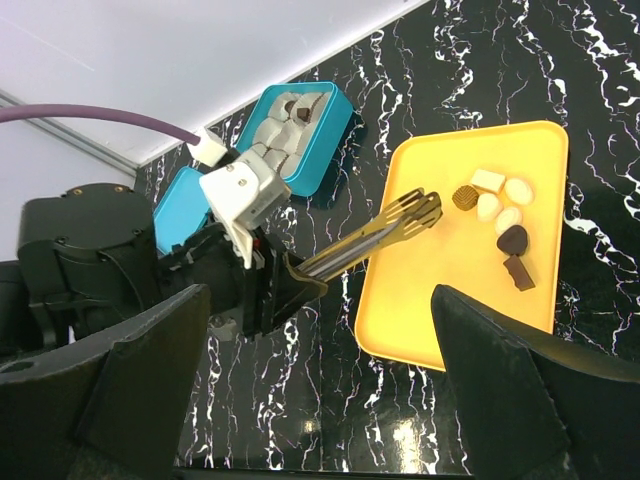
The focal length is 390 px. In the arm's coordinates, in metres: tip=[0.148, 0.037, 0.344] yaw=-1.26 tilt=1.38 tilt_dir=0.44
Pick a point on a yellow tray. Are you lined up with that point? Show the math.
Yellow tray: at (456, 254)
Where the gripper would land if lowered straight down: (508, 383)
Offset right in the image ~ -0.027 m
Offset up in the image ~ 0.149 m
Image right, in the arm's axes = (cos(yaw), sin(yaw)) = (cos(-1.26), sin(-1.26)) = (0.306, -0.952)
Image up, in the arm's axes = (-sin(yaw), cos(yaw)) = (0.952, 0.306)
Move = offset right * image right + offset up * image up = -0.027 * (0.306, -0.952) + 0.149 * (0.952, 0.306) = (0.134, 0.071) m
Target = tip + move = (0.148, 0.037) + (0.134, 0.071) = (0.282, 0.108) m
Distance to move = sqrt(0.134**2 + 0.071**2) = 0.152 m
Lined up (within 0.02 m)? 0.152 >= 0.02, so no
